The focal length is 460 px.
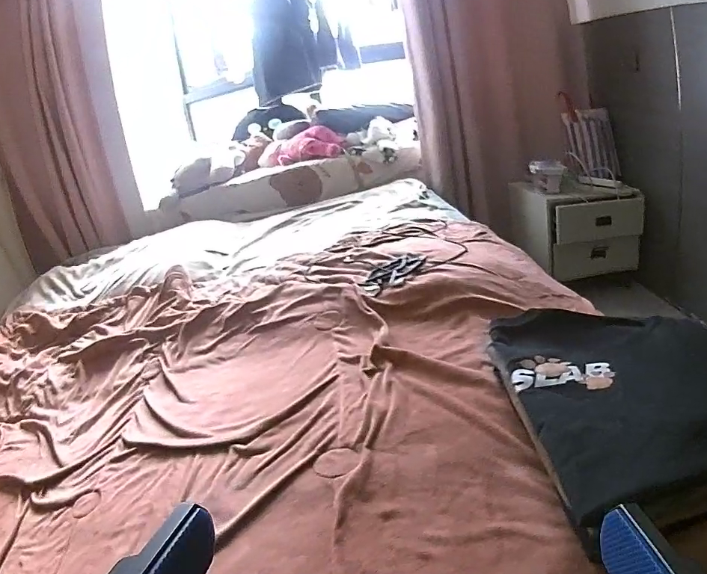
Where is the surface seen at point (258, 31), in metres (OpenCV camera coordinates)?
(-0.372, -0.976, 1.578)

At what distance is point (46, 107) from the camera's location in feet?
4.215

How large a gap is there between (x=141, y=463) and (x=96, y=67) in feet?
4.710

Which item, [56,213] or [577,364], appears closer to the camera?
[577,364]

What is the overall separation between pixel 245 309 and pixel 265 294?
0.178ft

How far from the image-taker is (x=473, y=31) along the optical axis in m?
1.383

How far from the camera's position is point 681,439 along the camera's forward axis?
0.988 feet

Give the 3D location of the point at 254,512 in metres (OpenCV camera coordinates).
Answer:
(-0.101, 0.214, 0.417)

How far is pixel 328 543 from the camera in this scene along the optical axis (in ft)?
1.206

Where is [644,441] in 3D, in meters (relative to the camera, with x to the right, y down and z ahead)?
(0.233, 0.117, 0.314)

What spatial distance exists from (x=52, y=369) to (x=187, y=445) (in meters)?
0.489

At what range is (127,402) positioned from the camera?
0.653 metres

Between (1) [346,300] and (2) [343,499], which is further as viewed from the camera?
(1) [346,300]

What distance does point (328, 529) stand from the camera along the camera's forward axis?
0.382 m

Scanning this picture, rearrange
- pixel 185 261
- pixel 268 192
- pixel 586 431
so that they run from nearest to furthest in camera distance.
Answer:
pixel 586 431, pixel 185 261, pixel 268 192

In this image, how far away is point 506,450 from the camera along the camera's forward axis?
431mm

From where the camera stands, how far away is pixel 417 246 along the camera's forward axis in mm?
959

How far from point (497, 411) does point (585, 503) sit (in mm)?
210

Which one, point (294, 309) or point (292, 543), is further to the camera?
point (294, 309)

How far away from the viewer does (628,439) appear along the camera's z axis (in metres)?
0.322

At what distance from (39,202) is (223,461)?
141.8cm

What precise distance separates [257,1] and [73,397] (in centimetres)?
150.1

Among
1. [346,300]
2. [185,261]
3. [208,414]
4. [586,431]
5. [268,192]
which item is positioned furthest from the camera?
[268,192]
